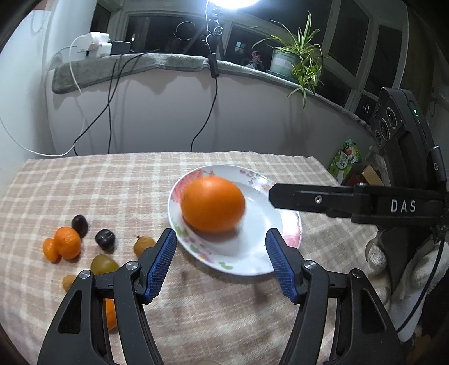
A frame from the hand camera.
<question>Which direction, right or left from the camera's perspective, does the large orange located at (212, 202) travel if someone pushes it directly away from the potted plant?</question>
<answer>Left</answer>
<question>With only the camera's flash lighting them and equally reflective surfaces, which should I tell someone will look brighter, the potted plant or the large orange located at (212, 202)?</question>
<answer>The large orange</answer>
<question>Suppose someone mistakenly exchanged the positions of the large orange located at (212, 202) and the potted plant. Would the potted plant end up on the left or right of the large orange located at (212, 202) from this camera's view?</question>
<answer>Left</answer>
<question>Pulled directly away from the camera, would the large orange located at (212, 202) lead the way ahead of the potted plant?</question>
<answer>No</answer>
